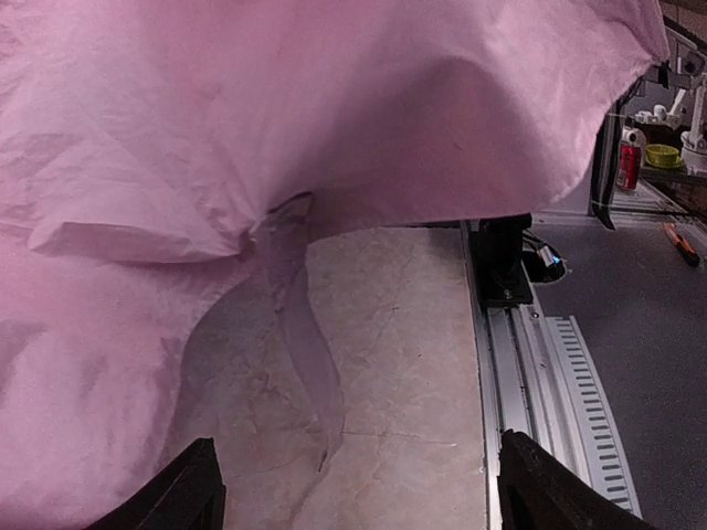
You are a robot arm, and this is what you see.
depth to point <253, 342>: 44cm
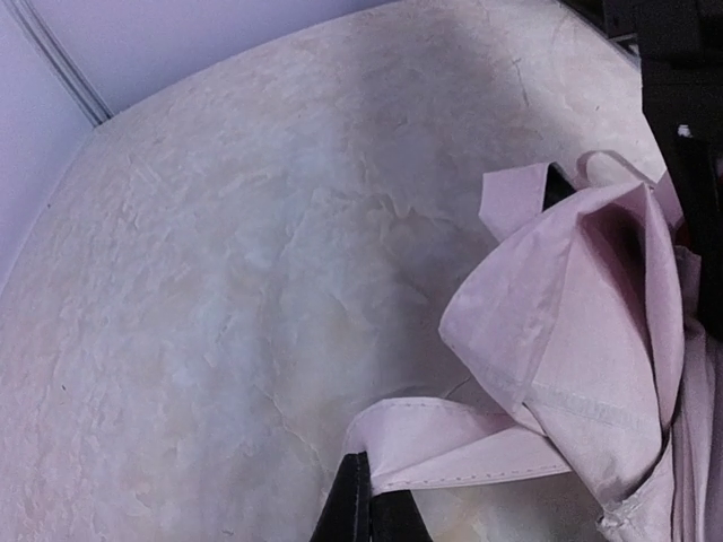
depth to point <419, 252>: 20cm
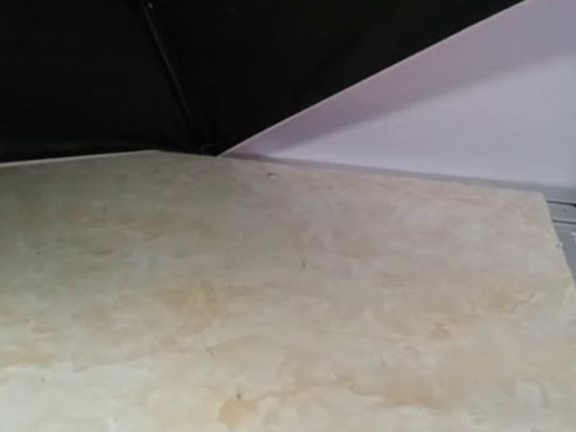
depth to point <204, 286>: 34cm
